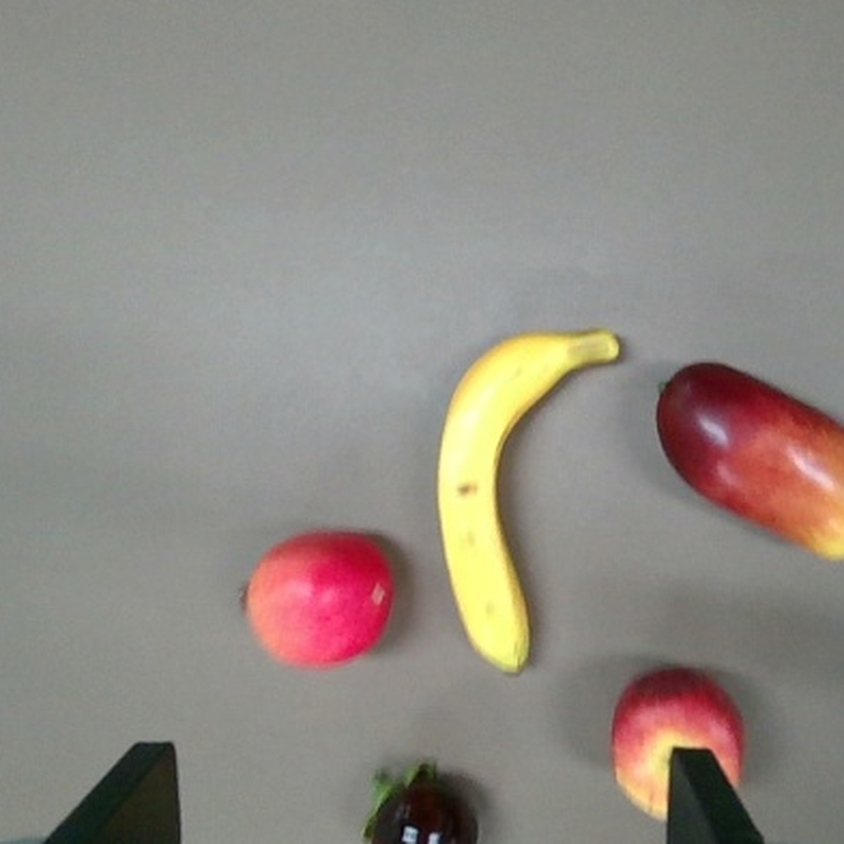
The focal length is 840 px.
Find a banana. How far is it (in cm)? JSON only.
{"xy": [499, 389], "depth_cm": 43.7}
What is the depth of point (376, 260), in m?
0.480
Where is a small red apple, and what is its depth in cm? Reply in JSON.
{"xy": [675, 707], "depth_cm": 40.6}
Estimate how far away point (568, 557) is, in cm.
47.1
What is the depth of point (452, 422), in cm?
44.5
